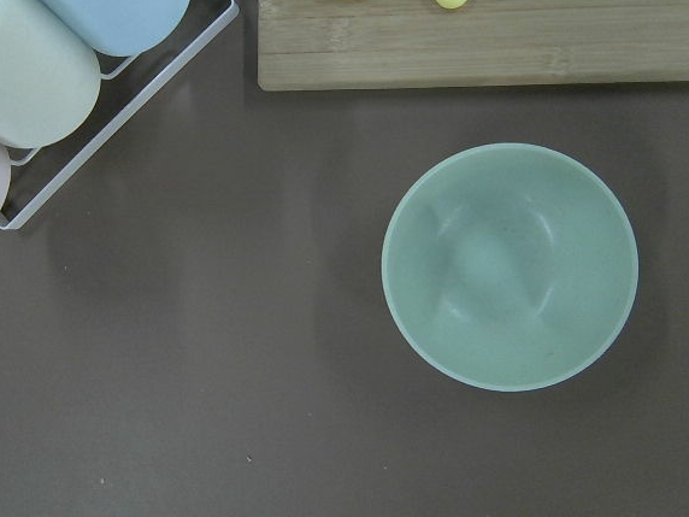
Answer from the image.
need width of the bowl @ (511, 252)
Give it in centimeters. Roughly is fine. Roughly 14 cm.
